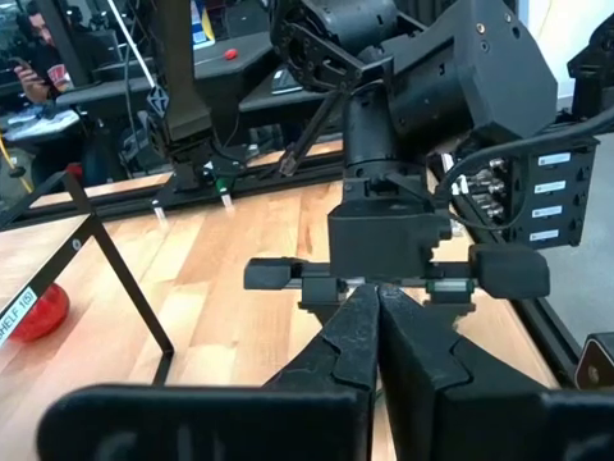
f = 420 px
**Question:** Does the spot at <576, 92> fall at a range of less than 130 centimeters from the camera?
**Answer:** Yes

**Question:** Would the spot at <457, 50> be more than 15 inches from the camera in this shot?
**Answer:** No

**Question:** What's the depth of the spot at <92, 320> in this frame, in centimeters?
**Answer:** Somewhere near 44.9 centimeters.

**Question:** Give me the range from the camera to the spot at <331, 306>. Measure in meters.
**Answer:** About 0.257 meters from the camera.

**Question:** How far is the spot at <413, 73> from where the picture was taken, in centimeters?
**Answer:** The camera is 22.3 centimeters from the spot at <413, 73>.

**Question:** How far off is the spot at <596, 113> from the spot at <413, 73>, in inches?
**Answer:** Approximately 19.6 inches.

